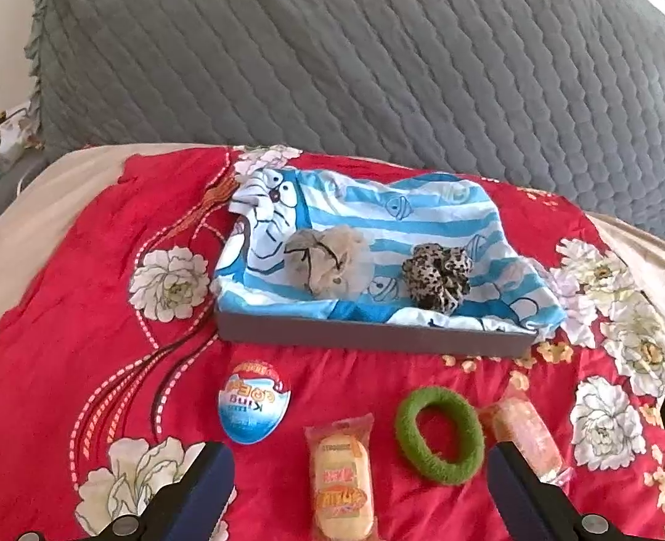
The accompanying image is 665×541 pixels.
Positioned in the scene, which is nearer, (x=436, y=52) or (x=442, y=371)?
(x=442, y=371)

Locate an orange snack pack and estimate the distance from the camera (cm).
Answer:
(526, 436), 23.0 cm

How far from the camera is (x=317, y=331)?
29.4cm

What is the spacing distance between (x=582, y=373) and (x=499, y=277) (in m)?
0.124

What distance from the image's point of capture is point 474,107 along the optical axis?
22.55 inches

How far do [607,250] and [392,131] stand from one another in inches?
15.23

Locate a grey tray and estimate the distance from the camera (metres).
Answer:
(370,336), 0.297 metres

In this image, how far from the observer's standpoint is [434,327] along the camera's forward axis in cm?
29.0

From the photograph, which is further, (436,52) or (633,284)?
(436,52)

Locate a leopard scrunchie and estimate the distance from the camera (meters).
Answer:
[436,277], 0.329 meters

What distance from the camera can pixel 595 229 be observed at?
493 mm

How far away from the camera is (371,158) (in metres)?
0.632

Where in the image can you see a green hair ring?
(439, 436)

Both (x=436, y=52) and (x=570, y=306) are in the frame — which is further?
(x=436, y=52)

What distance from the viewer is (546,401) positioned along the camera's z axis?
0.890ft

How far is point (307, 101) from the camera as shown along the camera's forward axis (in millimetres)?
580

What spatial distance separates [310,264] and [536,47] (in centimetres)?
54.1

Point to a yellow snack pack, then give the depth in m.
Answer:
[342,488], 0.203 m

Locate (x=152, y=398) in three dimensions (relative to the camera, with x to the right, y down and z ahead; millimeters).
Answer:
(-135, 88, 248)

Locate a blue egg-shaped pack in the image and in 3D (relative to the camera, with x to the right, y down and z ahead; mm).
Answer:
(254, 403), at (-51, 84, 232)

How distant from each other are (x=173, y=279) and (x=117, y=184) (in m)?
0.220

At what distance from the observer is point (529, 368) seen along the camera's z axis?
300 millimetres

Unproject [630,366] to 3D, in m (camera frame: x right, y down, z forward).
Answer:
(0.310, 0.085, 0.299)
